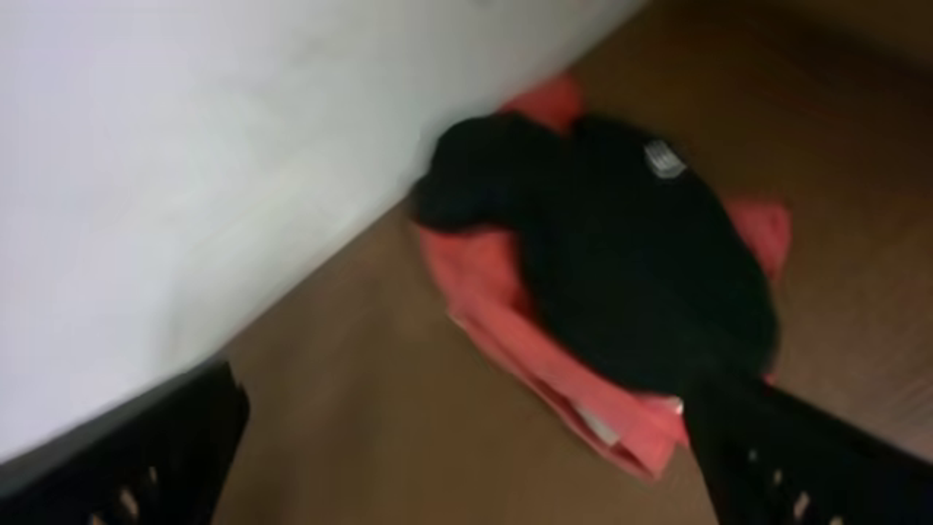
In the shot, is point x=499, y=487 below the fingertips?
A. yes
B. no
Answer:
A
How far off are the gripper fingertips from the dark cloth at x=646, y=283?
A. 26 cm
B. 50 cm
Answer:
A
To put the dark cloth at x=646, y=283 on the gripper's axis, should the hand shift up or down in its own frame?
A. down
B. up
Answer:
A
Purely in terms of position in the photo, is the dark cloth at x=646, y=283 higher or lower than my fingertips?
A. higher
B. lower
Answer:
A
